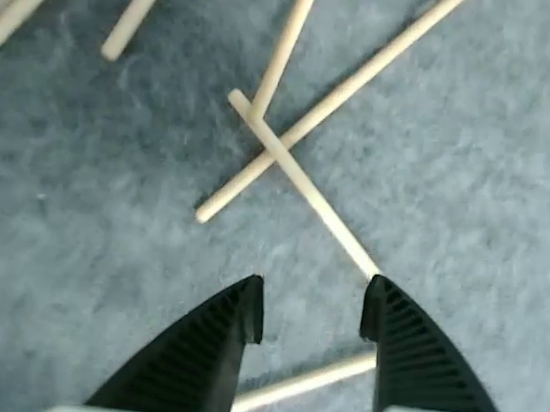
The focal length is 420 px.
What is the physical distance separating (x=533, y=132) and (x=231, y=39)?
12.9cm

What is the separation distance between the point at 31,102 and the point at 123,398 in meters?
0.108

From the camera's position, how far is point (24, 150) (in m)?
0.144

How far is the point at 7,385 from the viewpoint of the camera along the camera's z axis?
147 millimetres

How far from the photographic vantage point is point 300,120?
158 mm

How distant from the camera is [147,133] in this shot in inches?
5.88

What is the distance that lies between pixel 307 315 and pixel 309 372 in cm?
2.3

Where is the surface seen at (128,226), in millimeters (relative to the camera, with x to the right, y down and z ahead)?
(-51, 7, 150)

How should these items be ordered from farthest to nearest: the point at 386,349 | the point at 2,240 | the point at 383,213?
the point at 383,213 → the point at 2,240 → the point at 386,349

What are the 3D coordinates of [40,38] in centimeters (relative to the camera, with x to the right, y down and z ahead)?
(-7.8, -5.6, 14.4)

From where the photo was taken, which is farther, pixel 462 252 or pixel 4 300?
pixel 462 252

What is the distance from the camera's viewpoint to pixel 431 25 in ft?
0.541

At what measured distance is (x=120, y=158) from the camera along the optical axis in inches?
5.83

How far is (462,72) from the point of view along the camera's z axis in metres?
0.169

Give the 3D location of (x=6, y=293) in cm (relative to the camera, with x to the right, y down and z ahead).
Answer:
(-9.0, 3.0, 14.5)

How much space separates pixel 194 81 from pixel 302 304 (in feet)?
0.300

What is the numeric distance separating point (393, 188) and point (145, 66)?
0.102 meters

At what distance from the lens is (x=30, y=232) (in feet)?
0.474

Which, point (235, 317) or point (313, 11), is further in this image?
point (313, 11)

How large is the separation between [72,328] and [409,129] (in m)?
0.144

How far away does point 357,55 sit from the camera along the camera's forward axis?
0.531ft

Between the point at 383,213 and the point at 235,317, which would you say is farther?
the point at 383,213

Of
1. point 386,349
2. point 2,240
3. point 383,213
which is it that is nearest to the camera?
point 386,349
